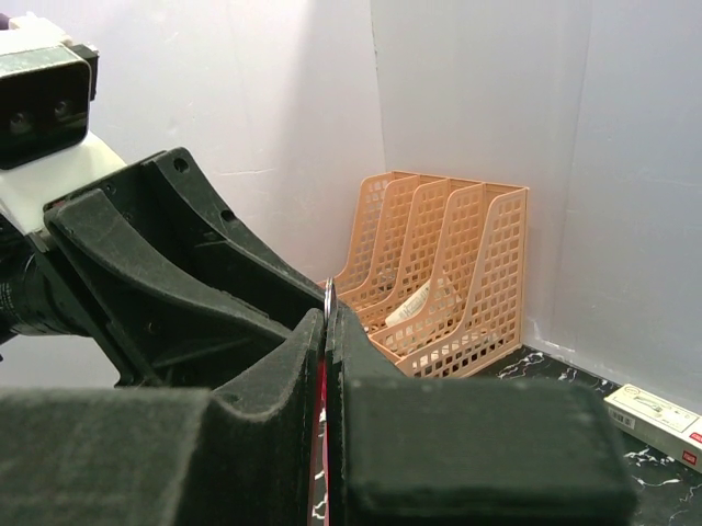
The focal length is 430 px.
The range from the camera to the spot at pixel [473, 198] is 69.3 centimeters.
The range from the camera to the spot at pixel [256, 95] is 75.3 centimeters.
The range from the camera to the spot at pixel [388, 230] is 81.7 centimeters.
